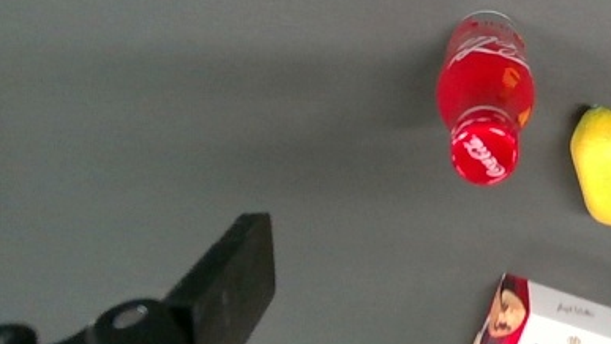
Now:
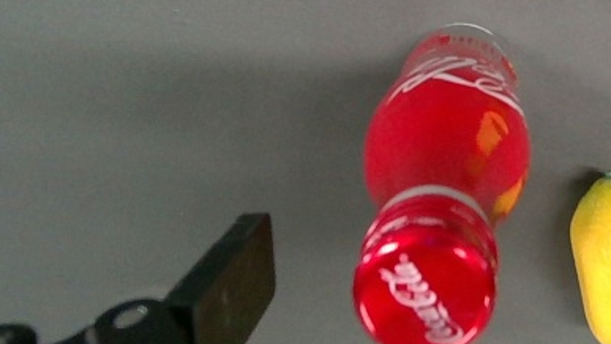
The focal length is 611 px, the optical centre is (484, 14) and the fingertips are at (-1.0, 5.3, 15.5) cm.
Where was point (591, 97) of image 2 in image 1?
[578, 54]
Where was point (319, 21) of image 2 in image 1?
[383, 17]
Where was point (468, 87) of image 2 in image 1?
[494, 55]
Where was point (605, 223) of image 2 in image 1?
[593, 138]
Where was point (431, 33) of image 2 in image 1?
[464, 20]
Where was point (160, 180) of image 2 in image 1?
[282, 141]
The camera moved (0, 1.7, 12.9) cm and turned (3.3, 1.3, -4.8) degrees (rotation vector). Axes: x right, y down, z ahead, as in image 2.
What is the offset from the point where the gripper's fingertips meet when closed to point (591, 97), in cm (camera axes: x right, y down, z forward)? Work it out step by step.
Same point in image 1: (578, 54)
Lens distortion: small
Without the rotation = (578, 54) rotated by (-3.3, -1.3, 4.8) degrees = (559, 96)
Disparity in x = 559 - 591 = -32 px
Pixels from centre = 559 - 484 = 75 px
Depth = (focal length * move right - pixels from centre * move ahead) / disparity = (611 * 0 - 75 * 12.9) / (-32) = (0 - 967.5) / (-32) = -967.5 / (-32) = 30.2 cm
Right of the camera = (x - centre x) * depth / focal length = (591 - 484) * 30.2 / 611 = 5.3 cm
Down from the camera = (y - centre y) * depth / focal length = (97 - 14) * 30.2 / 611 = 4.1 cm
From the fingertips = (right, down, depth) - fingertips = (5.3, 4.1, 30.2) - (-1.0, 5.3, 15.5) = (6.3, -1.2, 14.7) cm
Between the fingers? no
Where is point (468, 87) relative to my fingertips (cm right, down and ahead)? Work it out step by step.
Same point in image 1: (494, 55)
Lens distortion: small
Without the rotation = (494, 55) rotated by (-3.3, -1.3, 4.8) degrees = (475, 91)
Disparity in x = 475 - 468 = 7 px, too small to triangulate
Estimated depth ~ 18.3 cm
Right of the camera = (x - centre x) * depth / focal length = (468 - 484) * 18.3 / 611 = -0.5 cm
Down from the camera = (y - centre y) * depth / focal length = (87 - 14) * 18.3 / 611 = 2.2 cm
From the fingertips = (right, down, depth) - fingertips = (-0.5, 2.2, 18.3) - (-1.0, 5.3, 15.5) = (0.5, -3.1, 2.8) cm
Between the fingers? no
